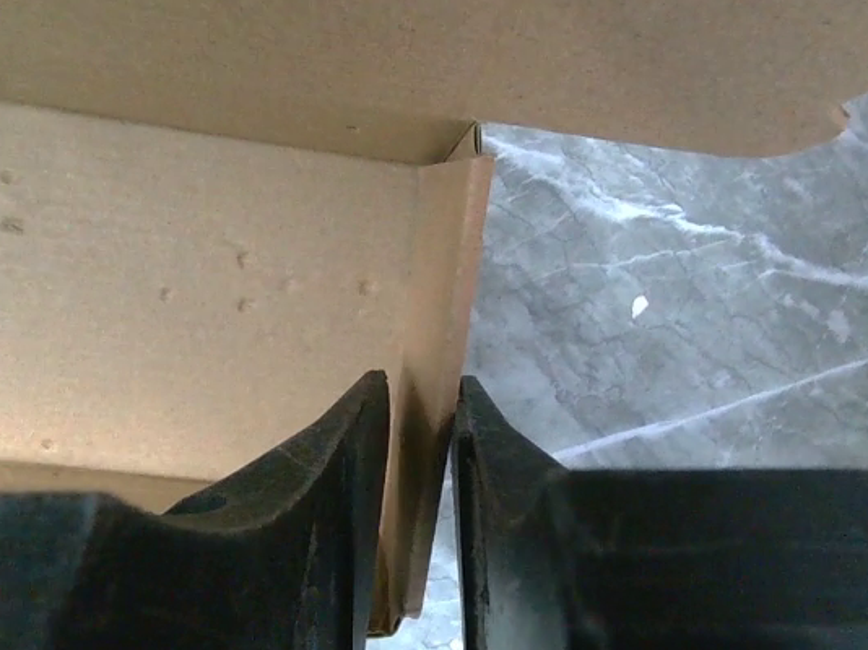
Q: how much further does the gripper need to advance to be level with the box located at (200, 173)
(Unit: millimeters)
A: 41 millimeters
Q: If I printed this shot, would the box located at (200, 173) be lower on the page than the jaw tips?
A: No
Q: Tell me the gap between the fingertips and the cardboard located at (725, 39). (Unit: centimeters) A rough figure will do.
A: 10 centimeters
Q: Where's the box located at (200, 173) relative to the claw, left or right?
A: Left
